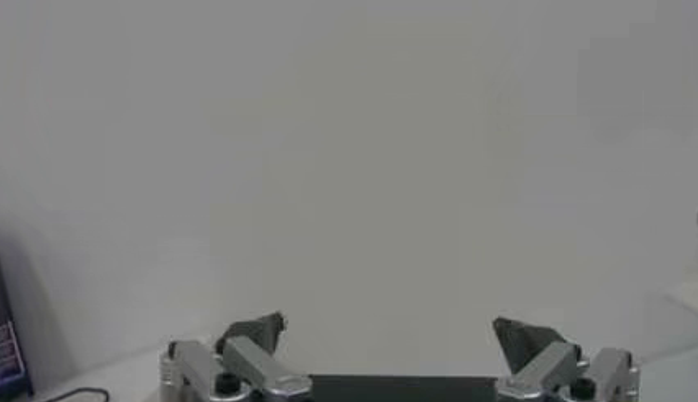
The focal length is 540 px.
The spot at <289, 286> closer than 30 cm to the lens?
nope
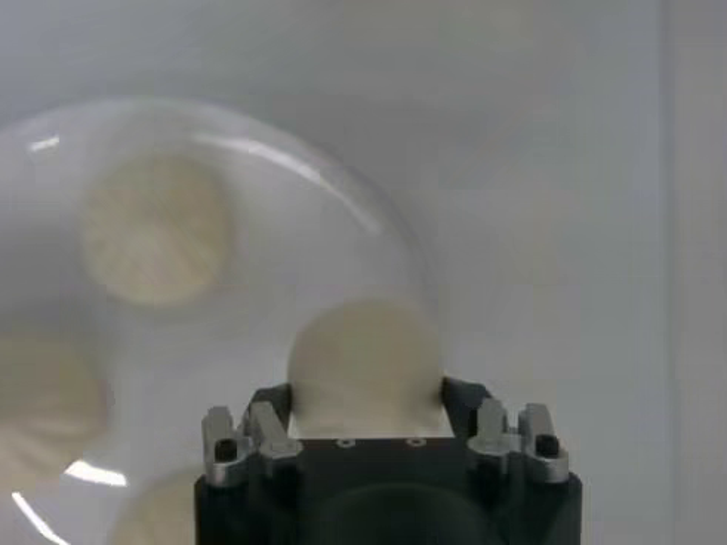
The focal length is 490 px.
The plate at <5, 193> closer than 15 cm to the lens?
nope
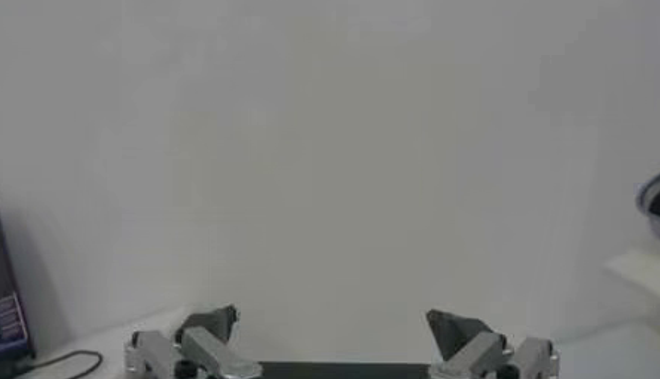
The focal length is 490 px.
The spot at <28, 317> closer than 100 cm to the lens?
yep
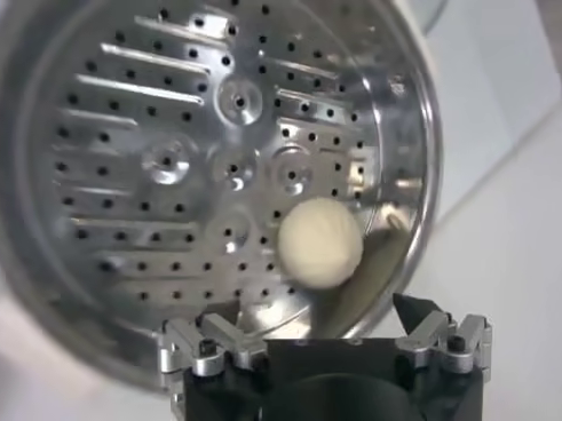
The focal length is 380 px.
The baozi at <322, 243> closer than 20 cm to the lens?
nope
